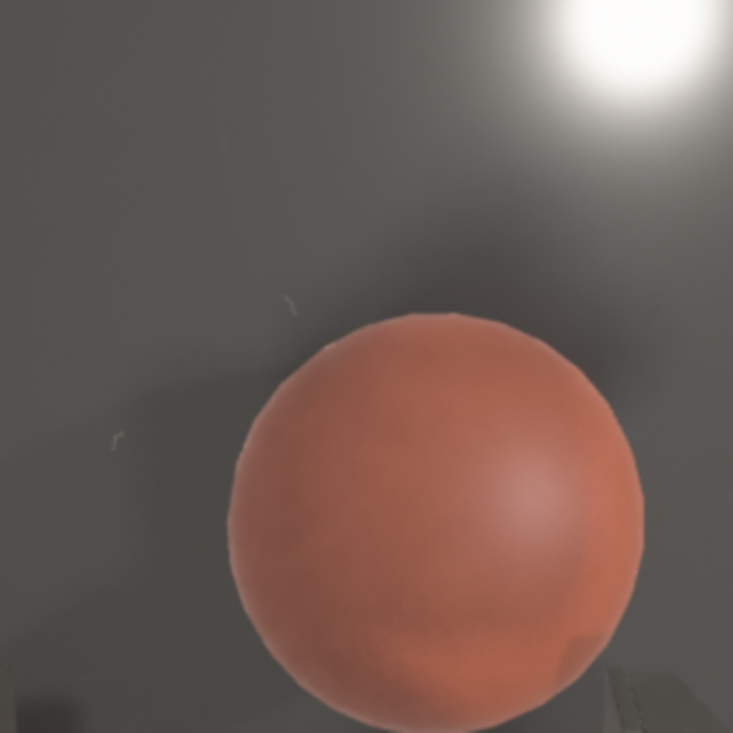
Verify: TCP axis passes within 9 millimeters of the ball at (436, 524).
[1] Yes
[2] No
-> 2
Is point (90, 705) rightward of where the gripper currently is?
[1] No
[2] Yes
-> 1
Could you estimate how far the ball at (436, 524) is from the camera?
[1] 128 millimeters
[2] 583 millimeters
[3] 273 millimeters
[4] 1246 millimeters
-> 1
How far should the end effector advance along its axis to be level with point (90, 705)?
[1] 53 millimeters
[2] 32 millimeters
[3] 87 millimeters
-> 3
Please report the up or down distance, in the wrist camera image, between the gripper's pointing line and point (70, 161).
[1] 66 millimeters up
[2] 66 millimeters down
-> 1
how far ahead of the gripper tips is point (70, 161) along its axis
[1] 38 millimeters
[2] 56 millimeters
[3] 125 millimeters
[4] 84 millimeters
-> 4
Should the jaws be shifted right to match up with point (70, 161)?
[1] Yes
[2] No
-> 2
